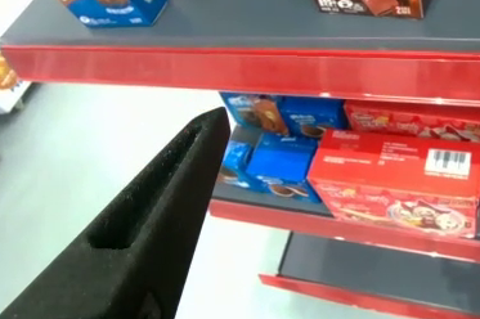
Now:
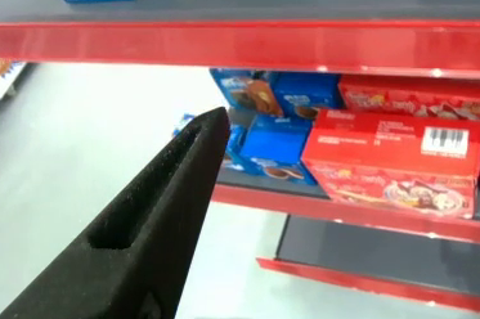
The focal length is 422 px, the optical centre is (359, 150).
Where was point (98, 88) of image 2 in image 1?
[105, 102]
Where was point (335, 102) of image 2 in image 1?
[340, 122]
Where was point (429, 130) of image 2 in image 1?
[432, 151]
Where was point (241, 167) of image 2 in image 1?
[246, 185]
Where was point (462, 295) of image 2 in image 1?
[464, 314]
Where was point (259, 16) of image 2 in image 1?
[272, 44]
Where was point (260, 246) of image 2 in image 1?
[263, 262]
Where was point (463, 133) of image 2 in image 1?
[466, 154]
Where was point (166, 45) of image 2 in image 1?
[182, 69]
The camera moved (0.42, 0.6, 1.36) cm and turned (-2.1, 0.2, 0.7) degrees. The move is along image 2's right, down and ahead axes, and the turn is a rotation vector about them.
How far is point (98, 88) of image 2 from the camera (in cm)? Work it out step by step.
In image 1: (105, 102)
Lens distortion: small
With the camera's turn undone = (105, 102) rotated by (2.1, -0.2, -0.7) degrees = (101, 89)
Shift in x = 101 - 98 = 3 px, too small to triangulate
Depth by eye: about 182.1 cm
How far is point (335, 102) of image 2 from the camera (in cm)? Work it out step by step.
In image 1: (340, 122)
Lens distortion: small
With the camera's turn undone = (340, 122) rotated by (2.1, -0.2, -0.7) degrees = (338, 107)
Shift in y = 107 - 102 = 5 px, too small to triangulate
Depth by eye: about 70.1 cm
